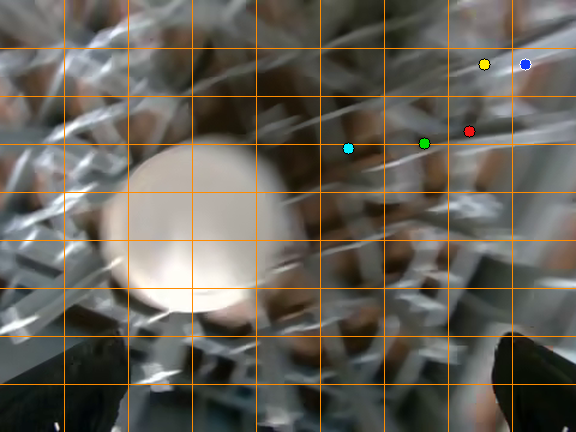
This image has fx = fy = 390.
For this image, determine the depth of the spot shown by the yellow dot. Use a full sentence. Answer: The distance from the camera to the spot shown by the yellow dot is 232 mm.
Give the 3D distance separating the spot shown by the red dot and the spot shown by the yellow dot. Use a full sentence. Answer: The segment joining the spot shown by the red dot and the spot shown by the yellow dot has a length of 41 mm.
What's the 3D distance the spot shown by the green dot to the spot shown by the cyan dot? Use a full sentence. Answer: distance from the spot shown by the green dot to the spot shown by the cyan dot is roughly 47 mm
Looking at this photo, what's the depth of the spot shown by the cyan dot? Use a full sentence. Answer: The scene depth at the spot shown by the cyan dot is 236 mm.
